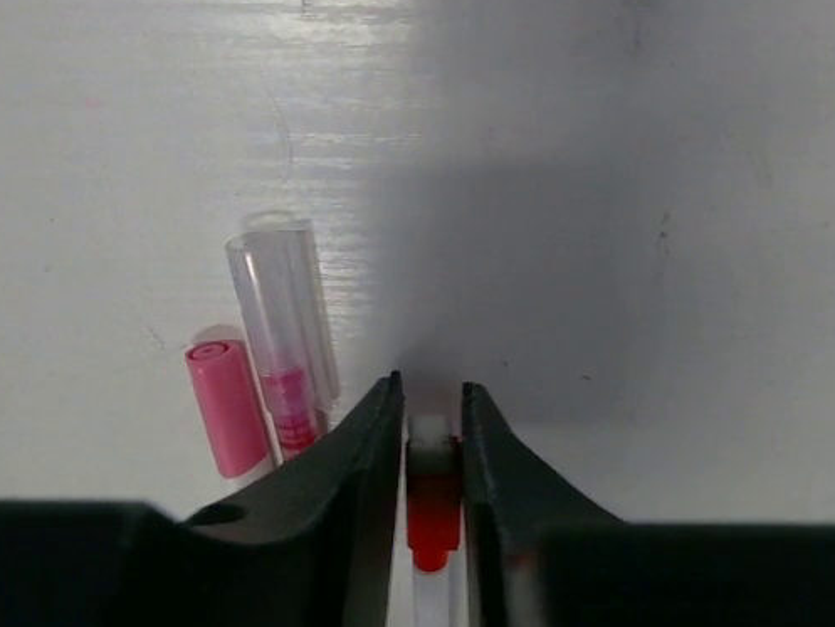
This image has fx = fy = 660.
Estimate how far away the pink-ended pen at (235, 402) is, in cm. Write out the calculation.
Actual span ≈ 1.3 cm
Endpoints: (201, 412), (257, 396)
Span in pixels = √((257 - 201)² + (412 - 396)²) = 58 px
Depth = focal length × actual span / span in pixels = 660 × 1.3 / 58 = 14.8 cm
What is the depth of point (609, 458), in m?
0.161
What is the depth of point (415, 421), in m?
0.151
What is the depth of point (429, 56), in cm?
12.4
